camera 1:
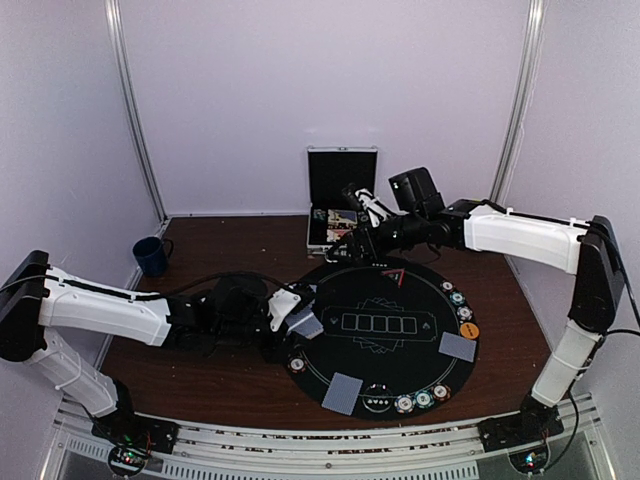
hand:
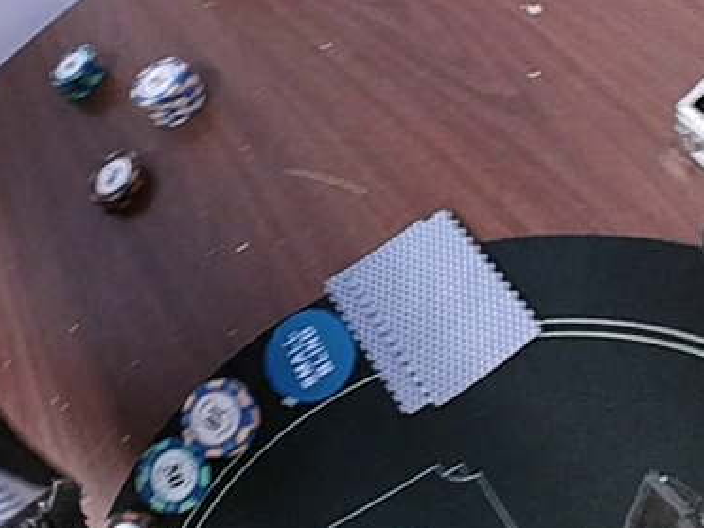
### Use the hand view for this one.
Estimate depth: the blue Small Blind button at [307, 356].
Around 0.324 m.

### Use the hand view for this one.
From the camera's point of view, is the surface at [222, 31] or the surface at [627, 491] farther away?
The surface at [222, 31].

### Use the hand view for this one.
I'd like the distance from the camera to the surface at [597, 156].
Around 0.327 m.

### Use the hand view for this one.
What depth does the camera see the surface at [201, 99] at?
Around 0.431 m.

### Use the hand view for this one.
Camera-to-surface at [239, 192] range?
Around 0.389 m.

